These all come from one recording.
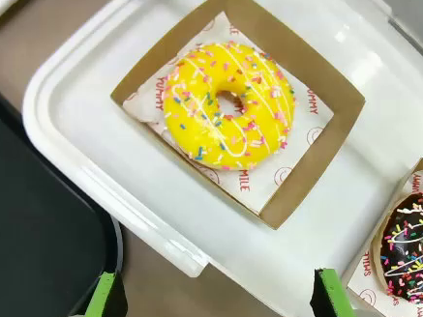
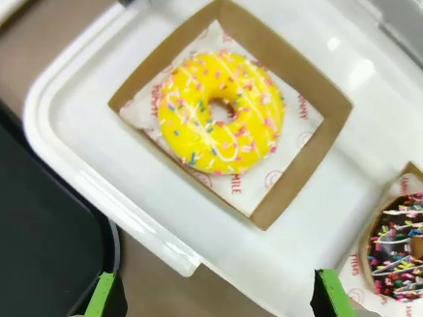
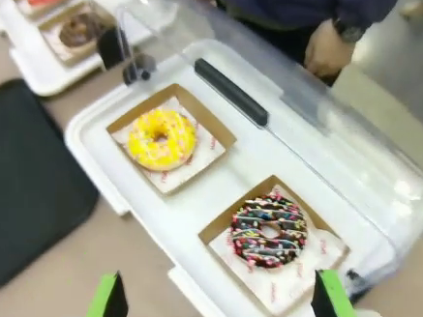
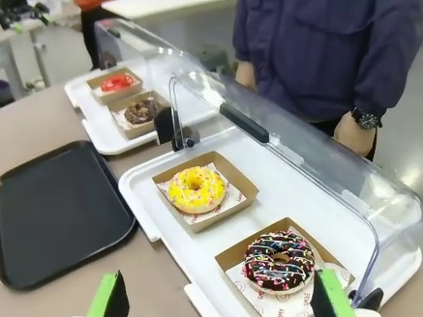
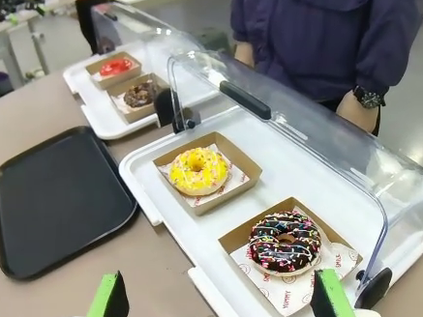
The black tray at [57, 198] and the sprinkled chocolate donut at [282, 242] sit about 16.3 inches from each other.
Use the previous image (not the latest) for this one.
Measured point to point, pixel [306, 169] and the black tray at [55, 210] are 18.7 inches apart.
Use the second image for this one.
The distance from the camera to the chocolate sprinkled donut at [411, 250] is 9.4 inches.
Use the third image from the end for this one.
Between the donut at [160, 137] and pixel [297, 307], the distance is 11.5 inches.
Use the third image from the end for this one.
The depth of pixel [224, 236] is 16.9 inches.
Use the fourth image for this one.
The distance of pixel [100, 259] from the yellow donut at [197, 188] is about 7.8 inches.
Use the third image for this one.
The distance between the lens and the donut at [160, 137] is 19.3 inches.
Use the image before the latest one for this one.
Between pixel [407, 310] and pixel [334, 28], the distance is 21.1 inches.
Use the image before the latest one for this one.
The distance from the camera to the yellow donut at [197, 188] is 23.0 inches.
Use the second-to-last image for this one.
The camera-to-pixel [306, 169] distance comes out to 13.8 inches.
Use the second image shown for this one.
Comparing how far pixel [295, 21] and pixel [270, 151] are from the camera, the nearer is pixel [270, 151].
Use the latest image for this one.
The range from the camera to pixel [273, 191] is 21.5 inches.
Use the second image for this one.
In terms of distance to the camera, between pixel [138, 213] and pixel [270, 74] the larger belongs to pixel [270, 74].
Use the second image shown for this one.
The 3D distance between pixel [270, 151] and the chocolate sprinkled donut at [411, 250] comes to 5.5 inches.
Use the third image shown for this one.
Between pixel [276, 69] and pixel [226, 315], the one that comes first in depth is pixel [276, 69].
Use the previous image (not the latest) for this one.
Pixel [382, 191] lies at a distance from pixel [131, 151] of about 21.1 inches.
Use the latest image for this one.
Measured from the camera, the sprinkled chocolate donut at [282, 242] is 16.6 inches away.
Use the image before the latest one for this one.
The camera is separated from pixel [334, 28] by 25.2 inches.
